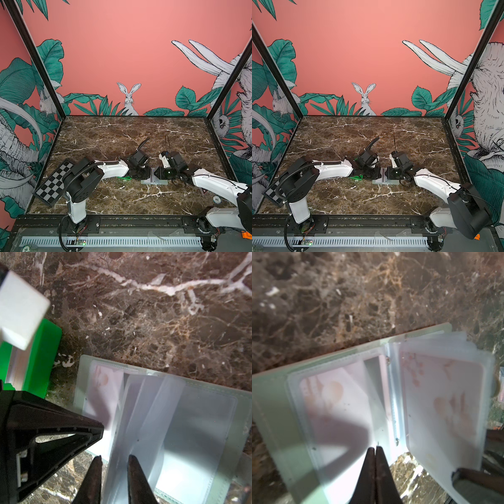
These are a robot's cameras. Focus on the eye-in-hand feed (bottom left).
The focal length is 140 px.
Tell me the horizontal and vertical moves to align the end effector with the green tray @ [44, 350]. Give it in mm. Leave out the unit. Count right and down as positive.
Answer: -82, -43
Find the distance between the green tray @ [44, 350] and the camera. Give it in mm. Leave out the unit.
Answer: 173
